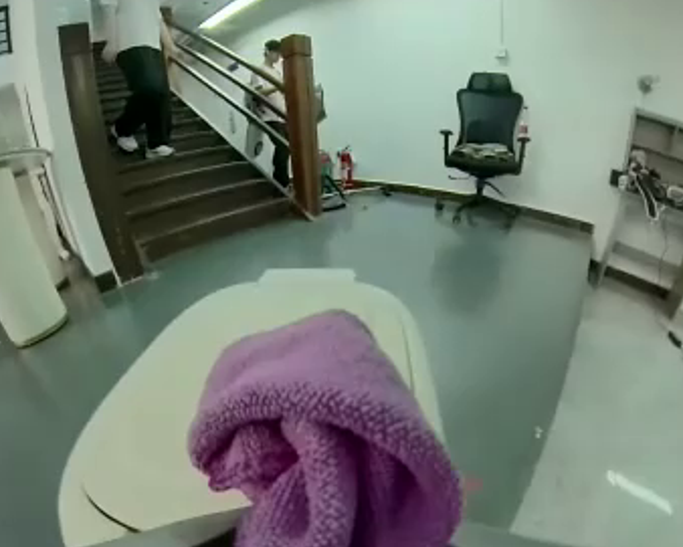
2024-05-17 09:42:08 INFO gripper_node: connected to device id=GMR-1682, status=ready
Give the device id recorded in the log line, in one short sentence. The device id is GMR-1682.
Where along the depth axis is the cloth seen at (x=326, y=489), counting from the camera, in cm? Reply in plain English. Around 6 cm.
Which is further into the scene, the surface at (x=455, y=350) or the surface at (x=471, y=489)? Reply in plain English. The more distant is the surface at (x=455, y=350).
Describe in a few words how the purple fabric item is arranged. Crumpled and bunched up
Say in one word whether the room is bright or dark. Bright
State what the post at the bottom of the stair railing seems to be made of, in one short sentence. The post seems to be made of wood.
